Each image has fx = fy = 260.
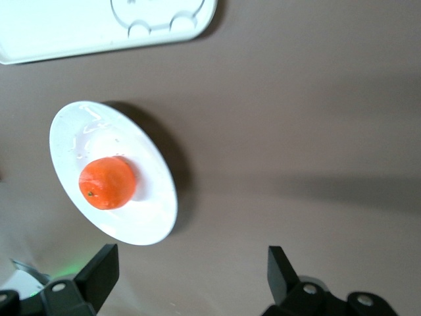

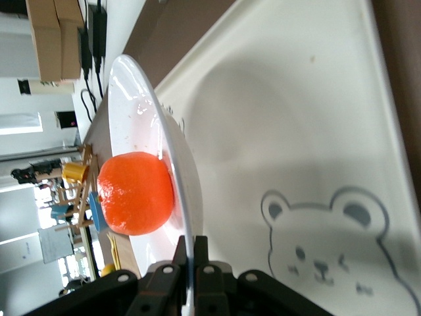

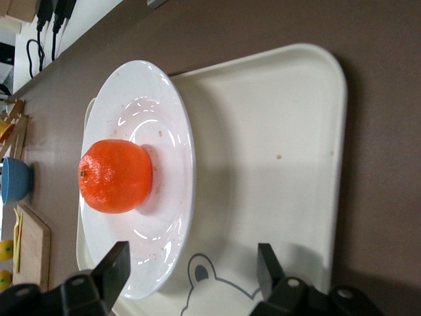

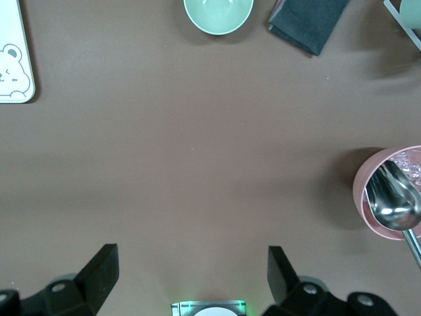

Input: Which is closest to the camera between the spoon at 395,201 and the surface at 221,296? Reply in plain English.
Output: Pretty sure it's the spoon at 395,201.
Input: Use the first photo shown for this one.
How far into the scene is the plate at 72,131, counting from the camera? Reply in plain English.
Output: Close to 0.35 m.
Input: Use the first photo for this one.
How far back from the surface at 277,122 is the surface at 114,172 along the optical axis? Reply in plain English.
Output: Something like 0.08 m.
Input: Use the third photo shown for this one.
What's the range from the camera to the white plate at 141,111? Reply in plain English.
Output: It's 0.27 m away.
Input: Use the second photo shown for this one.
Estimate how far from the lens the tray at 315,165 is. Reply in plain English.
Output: Close to 0.17 m.
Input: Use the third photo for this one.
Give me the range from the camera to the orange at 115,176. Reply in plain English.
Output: 0.23 m or so.
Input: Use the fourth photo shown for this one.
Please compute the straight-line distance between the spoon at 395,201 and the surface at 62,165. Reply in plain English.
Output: Best guess: 0.72 m.
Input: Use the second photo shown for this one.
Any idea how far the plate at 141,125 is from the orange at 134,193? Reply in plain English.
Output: It's about 0.07 m.
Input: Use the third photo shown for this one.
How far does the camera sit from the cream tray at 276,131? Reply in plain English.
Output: 0.17 m, roughly.
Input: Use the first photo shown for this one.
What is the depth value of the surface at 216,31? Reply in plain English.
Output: The camera is 0.24 m from the surface at 216,31.
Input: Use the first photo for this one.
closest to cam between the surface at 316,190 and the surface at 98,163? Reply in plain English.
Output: The nearer one is the surface at 316,190.
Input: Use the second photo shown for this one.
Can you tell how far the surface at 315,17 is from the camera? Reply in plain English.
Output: Roughly 0.15 m from the viewpoint.
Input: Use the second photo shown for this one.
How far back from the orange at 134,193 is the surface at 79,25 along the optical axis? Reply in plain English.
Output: About 0.53 m.
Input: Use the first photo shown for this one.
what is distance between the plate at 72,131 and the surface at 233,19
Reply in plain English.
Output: Somewhere around 0.26 m.
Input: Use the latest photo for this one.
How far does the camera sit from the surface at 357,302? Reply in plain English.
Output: 0.09 m or so.
